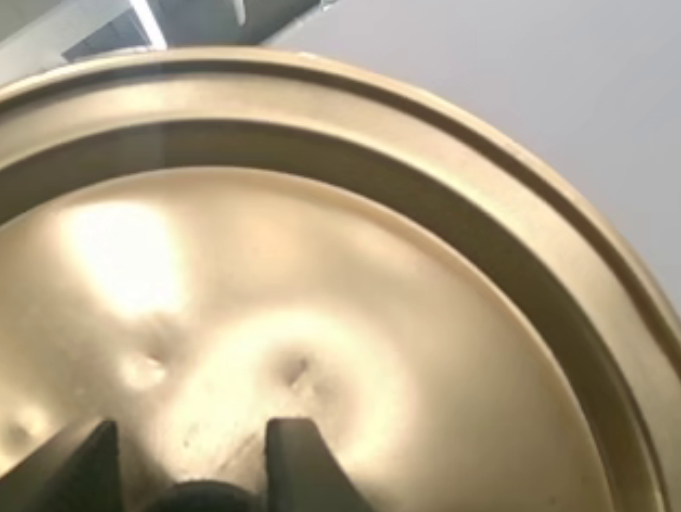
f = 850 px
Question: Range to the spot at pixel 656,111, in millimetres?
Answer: 206

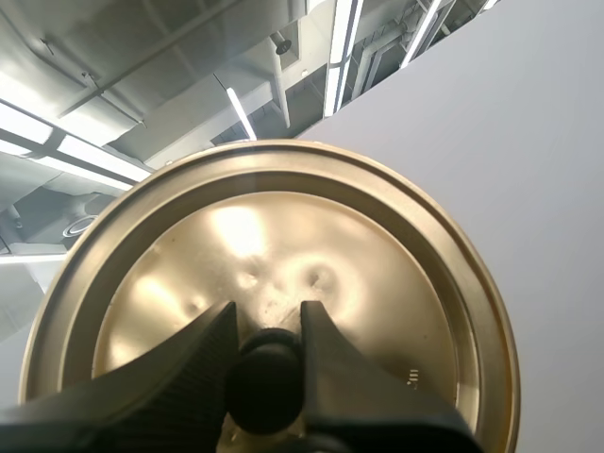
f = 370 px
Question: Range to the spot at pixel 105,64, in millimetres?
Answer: 239

